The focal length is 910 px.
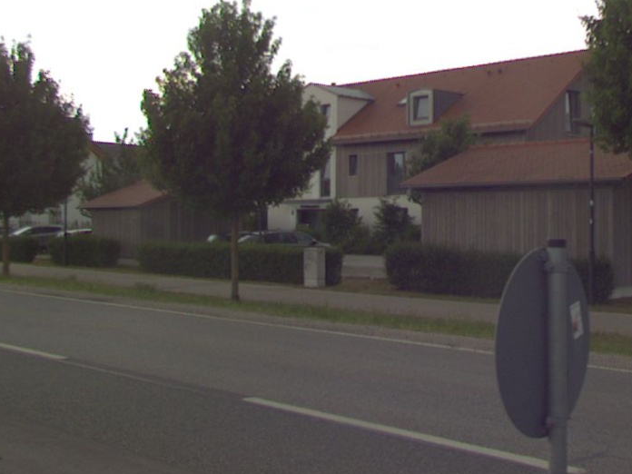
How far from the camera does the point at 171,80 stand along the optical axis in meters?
19.9

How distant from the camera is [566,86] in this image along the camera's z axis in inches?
1709

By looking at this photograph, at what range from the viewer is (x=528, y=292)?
22158 millimetres

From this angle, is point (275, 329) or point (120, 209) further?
point (120, 209)

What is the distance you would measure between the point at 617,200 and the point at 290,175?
7862 mm

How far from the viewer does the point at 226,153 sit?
62.6 ft

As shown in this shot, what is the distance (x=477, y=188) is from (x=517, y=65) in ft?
78.3

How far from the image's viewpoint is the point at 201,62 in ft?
69.2

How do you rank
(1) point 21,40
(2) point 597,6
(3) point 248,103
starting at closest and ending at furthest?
(2) point 597,6 → (3) point 248,103 → (1) point 21,40

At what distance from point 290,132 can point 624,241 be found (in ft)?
27.7

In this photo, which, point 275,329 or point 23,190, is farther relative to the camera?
point 23,190

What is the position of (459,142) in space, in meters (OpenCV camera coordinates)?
(4.65, -2.95, 28.63)

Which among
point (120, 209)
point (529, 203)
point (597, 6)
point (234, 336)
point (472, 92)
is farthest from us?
point (472, 92)

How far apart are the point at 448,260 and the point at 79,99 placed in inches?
561

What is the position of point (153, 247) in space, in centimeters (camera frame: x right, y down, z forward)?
(-582, 35, 3404)

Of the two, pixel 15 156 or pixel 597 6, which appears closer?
pixel 597 6

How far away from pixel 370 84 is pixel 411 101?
8.66 metres

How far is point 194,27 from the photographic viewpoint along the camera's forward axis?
67.2ft

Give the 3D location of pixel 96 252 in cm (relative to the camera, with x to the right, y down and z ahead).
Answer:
(-862, 58, 3742)

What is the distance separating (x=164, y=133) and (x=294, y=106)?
9.38ft

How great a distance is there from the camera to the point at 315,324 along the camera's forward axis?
13.3 m

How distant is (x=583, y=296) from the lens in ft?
68.3

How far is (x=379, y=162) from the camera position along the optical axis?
4753 centimetres
